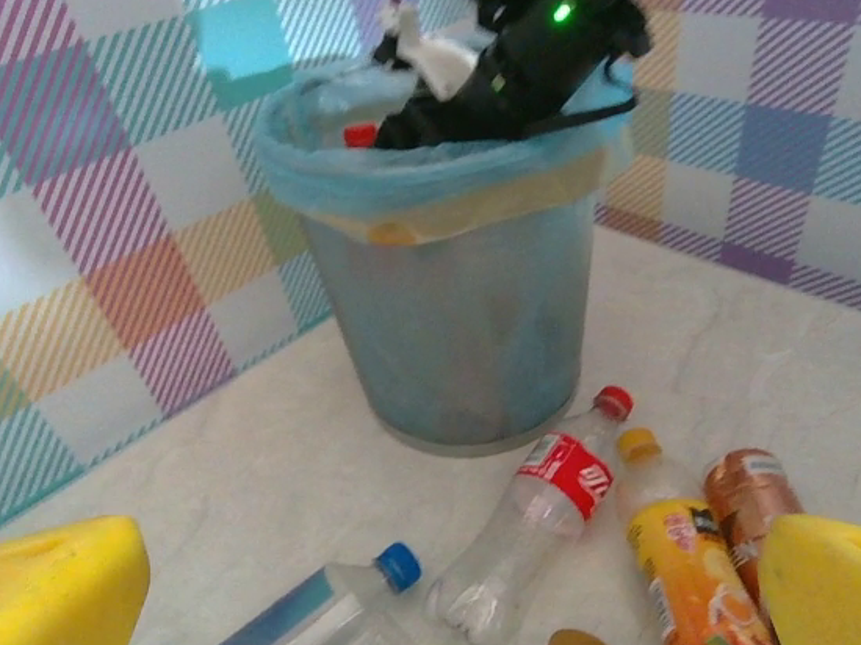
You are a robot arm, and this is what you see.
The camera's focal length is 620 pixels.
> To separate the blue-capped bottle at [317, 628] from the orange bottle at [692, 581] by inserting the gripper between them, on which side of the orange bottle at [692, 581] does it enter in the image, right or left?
left
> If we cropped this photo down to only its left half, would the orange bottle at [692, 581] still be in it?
no
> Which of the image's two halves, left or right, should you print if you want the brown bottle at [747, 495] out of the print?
left
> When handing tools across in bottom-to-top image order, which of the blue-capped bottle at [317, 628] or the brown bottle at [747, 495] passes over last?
the brown bottle
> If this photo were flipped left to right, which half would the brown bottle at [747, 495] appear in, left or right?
left
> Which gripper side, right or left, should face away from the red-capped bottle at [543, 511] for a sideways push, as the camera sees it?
left
